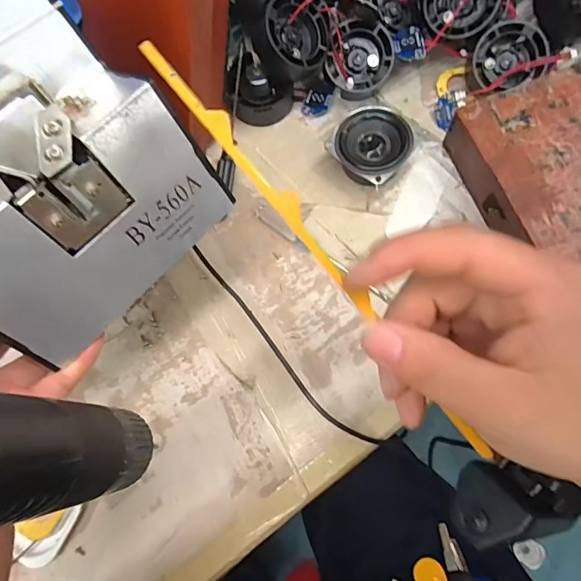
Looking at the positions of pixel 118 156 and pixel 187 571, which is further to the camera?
pixel 187 571

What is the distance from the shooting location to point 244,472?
284 millimetres

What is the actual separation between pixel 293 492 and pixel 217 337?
0.11 m

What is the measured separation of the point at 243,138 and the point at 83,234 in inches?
7.83

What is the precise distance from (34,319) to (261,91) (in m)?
0.24

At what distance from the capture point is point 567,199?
0.932 ft

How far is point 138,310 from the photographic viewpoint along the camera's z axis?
321 mm

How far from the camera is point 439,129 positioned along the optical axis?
0.35 meters

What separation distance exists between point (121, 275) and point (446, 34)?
0.30 metres

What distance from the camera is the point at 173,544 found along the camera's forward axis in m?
0.27

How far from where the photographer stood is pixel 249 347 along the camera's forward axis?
0.31m

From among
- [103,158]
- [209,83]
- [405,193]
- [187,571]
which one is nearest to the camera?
[103,158]

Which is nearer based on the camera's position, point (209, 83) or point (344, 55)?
point (209, 83)

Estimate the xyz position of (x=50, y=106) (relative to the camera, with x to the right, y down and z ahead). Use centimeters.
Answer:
(-9.9, -7.5, 18.1)

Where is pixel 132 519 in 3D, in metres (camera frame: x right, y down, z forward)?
(-0.099, 0.145, 0.279)

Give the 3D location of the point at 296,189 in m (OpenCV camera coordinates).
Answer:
(0.005, -0.079, 0.345)

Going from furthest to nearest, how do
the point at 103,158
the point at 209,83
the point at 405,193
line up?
the point at 405,193, the point at 209,83, the point at 103,158

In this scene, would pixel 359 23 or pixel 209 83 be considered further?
pixel 359 23

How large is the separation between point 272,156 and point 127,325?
172 mm

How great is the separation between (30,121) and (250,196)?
0.18m

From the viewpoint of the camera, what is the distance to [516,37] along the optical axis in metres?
0.34

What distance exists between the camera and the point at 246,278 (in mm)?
325

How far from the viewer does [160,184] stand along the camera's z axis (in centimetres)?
20.9
